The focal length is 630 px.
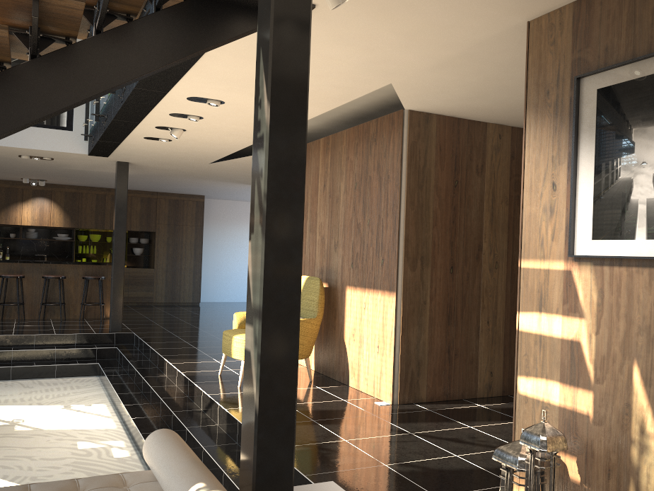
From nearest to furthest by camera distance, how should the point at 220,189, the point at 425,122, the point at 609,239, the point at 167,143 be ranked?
the point at 609,239, the point at 425,122, the point at 167,143, the point at 220,189

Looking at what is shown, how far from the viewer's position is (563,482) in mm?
3158

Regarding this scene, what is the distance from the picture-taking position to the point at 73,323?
10774mm

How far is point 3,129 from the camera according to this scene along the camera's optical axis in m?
2.95

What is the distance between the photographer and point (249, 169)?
10.3 metres

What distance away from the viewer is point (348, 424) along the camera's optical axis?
4.97 m

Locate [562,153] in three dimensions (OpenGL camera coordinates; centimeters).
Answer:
(123, 48, -326)

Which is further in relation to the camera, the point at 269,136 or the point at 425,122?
the point at 425,122

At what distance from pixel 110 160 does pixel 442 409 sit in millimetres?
6837

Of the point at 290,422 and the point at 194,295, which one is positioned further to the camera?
the point at 194,295

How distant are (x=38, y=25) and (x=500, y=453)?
3076 millimetres

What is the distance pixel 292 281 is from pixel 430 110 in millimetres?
3617

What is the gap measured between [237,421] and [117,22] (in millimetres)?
3080

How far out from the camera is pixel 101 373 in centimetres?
877

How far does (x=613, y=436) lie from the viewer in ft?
9.52

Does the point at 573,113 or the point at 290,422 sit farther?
the point at 573,113

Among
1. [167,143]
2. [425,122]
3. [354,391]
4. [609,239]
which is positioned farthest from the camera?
[167,143]

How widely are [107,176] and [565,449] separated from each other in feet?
35.9

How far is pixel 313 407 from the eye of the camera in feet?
17.9

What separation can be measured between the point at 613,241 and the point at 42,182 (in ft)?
41.7

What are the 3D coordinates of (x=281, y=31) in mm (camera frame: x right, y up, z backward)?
(-182, 859, -2528)

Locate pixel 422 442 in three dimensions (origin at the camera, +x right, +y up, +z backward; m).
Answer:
(0.69, -1.43, -4.55)

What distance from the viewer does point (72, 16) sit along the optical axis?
2830 millimetres
